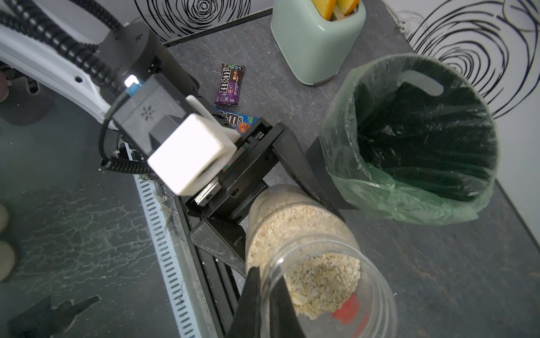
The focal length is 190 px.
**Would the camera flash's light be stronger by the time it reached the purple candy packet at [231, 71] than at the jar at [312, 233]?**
no

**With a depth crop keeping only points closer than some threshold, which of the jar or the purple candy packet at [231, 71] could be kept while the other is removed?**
the jar

